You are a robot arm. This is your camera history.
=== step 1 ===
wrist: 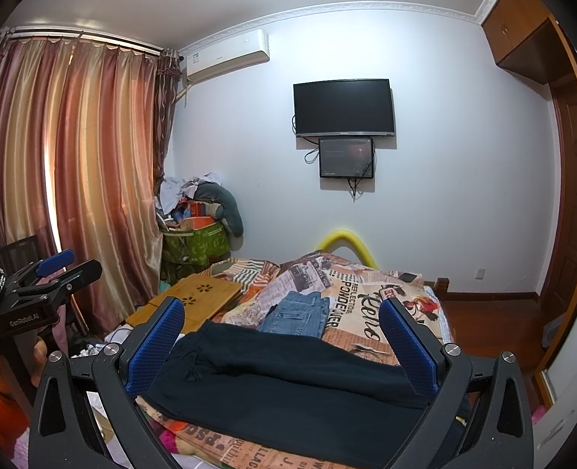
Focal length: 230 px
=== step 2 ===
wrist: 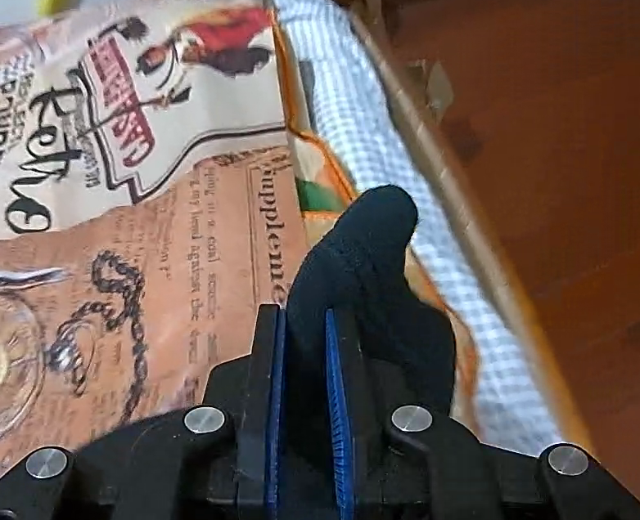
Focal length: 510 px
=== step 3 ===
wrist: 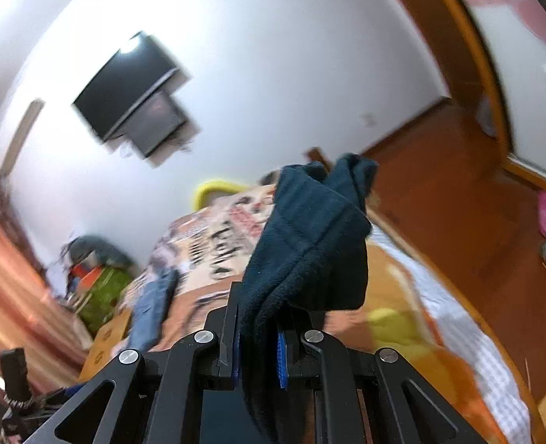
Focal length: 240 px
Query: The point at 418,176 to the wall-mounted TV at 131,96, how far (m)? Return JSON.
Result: {"answer_m": 1.82}
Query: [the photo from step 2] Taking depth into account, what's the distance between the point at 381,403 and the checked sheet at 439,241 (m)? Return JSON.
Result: {"answer_m": 0.37}
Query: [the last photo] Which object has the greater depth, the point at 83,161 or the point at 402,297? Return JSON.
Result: {"answer": "point at 83,161"}
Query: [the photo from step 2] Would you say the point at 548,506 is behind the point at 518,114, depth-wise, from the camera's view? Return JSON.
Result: {"answer": false}
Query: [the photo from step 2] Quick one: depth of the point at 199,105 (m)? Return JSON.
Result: {"answer_m": 0.42}
